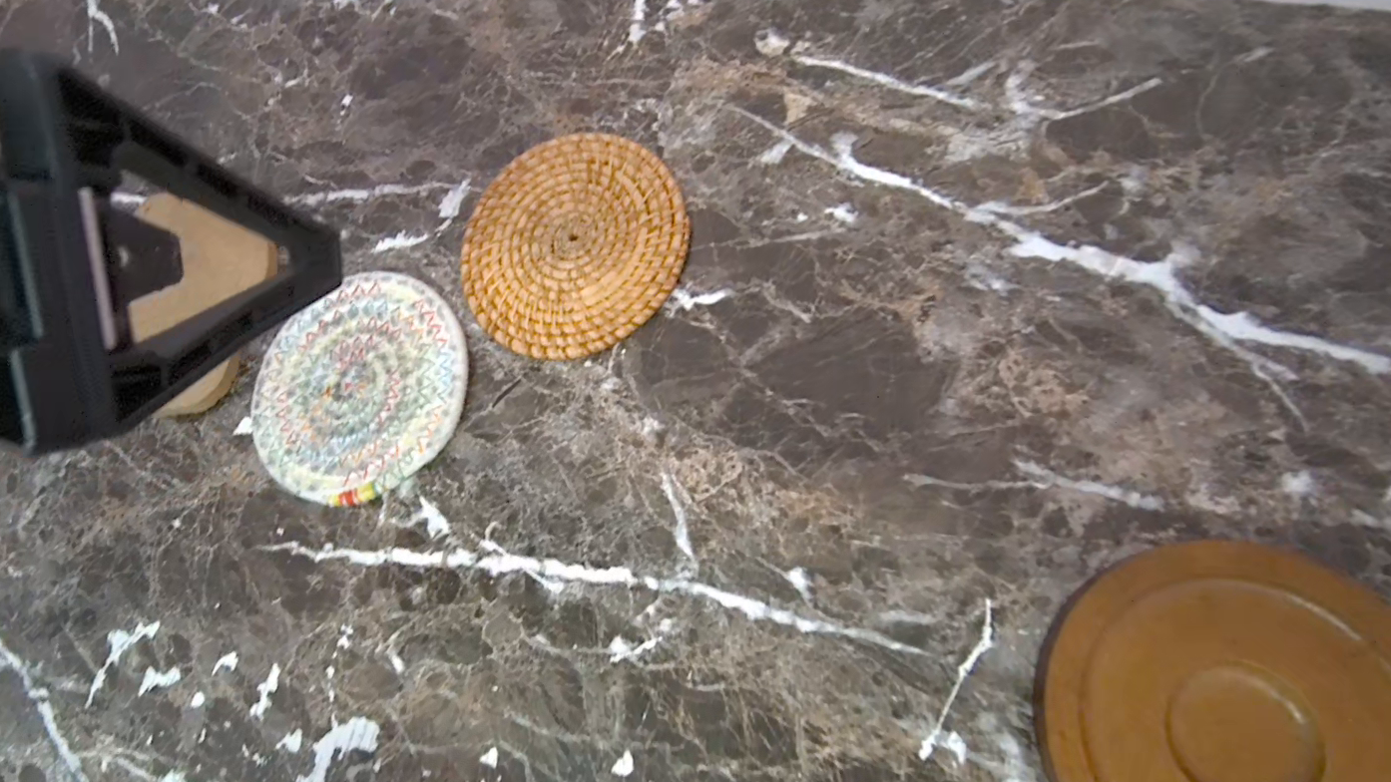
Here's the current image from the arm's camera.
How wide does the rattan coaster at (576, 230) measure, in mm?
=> 106 mm
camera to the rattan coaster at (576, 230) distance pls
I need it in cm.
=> 30.4 cm
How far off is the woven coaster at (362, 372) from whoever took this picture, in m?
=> 0.307 m
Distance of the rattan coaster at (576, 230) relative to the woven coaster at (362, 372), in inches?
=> 4.5 in
